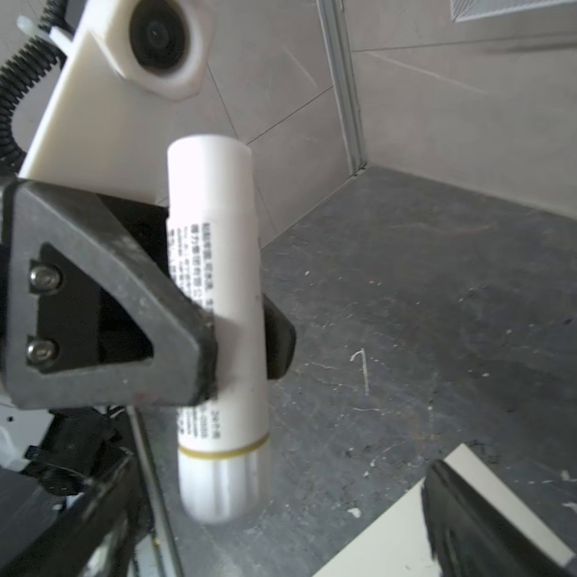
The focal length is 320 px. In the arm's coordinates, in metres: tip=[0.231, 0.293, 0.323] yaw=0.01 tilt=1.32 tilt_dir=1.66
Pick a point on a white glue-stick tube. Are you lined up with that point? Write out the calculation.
White glue-stick tube: pixel (214, 251)
Where the gripper would land if lowered vertically: (278, 473)
Error right in the picture: about 0.003 m
Error up in the picture: about 0.026 m
Picture right, in the arm's axes = (cos(yaw), sin(yaw)) = (cos(0.01), sin(0.01)) = (1.000, 0.010)
Picture up, in the arm's axes = (-sin(yaw), cos(yaw)) = (-0.010, 1.000)
Move = error right * picture right + error up * picture up = 0.003 * (1.000, 0.010) + 0.026 * (-0.010, 1.000) = (0.003, 0.026) m
Goal = tip + move = (0.231, 0.293) + (0.003, 0.026) = (0.234, 0.319) m
Distance to move = sqrt(0.003^2 + 0.026^2) = 0.026 m
Lined up (within 0.02 m)? 0.026 >= 0.02, so no
